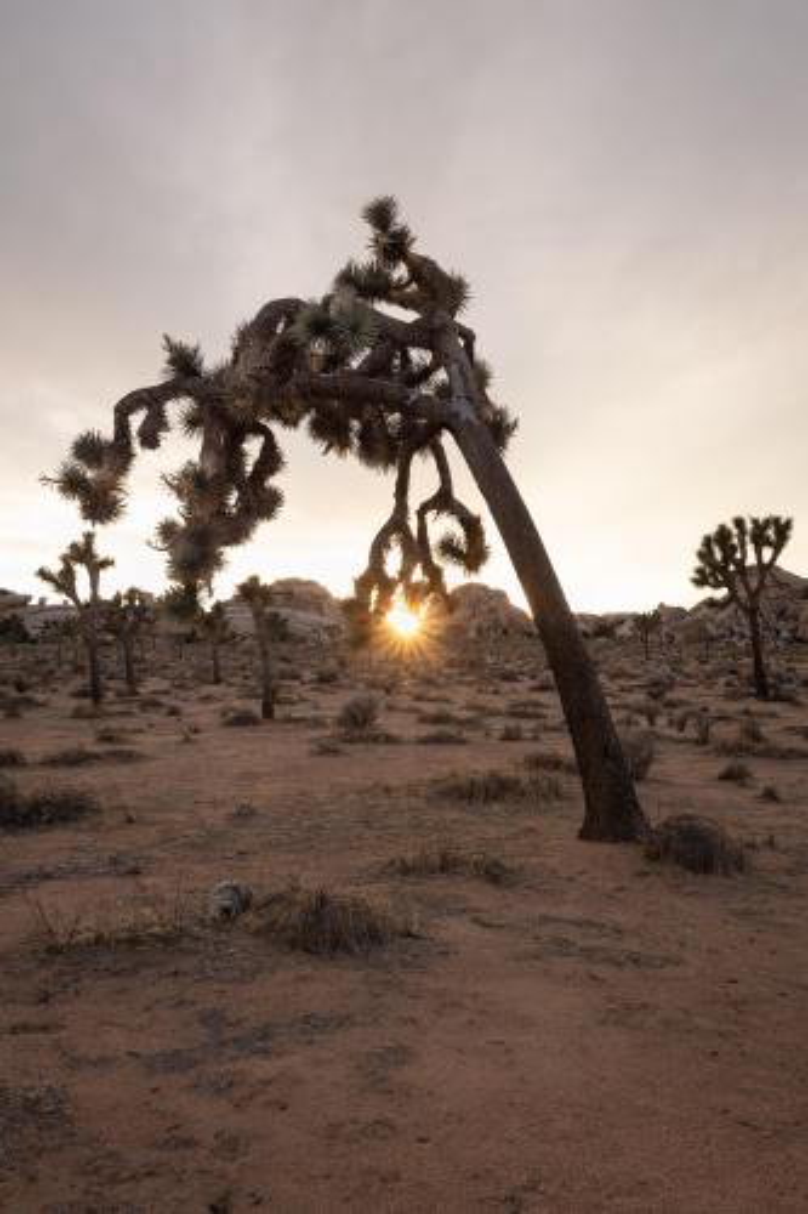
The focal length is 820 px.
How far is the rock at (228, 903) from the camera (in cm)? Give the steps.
Edge pixels: (209, 901), (252, 901)
Real span: about 28.7 cm
Span in pixels = 252 - 209 = 43 px
Depth = focal length * real span / span in pixels = 820 * 28.7 / 43 = 547.3 cm
